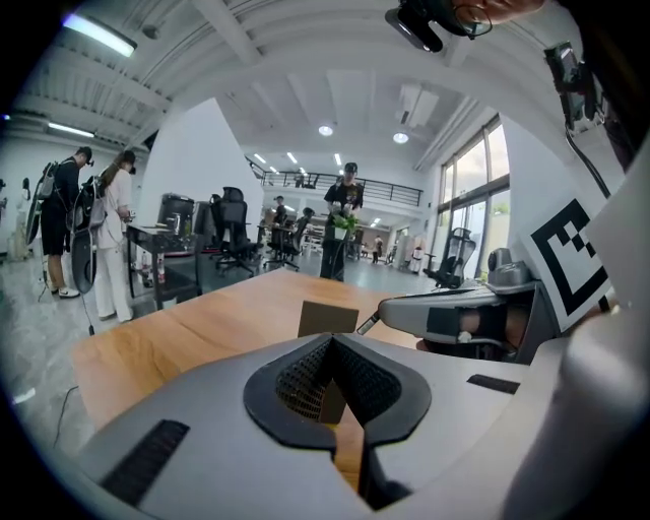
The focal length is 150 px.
For this image, determine the depth of the surface at (241, 171). (in m)
Answer: 3.46 m
Relative to the camera, is the surface at (313, 118) nearer than the surface at (213, 165)?
Answer: no
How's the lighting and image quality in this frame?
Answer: It's brightly lit with a strong fisheye distortion, dark corners and slightly soft detail.
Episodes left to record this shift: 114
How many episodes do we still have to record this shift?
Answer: 114 episodes
Looking at this photo, what's the depth of the brown box seen at (328, 317) in m?
Answer: 0.21 m
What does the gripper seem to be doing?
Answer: Reaching for or handling a small brown box
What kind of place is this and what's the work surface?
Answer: It's a large open indoor workspace with white walls, and the work surface is a wood-grain table.
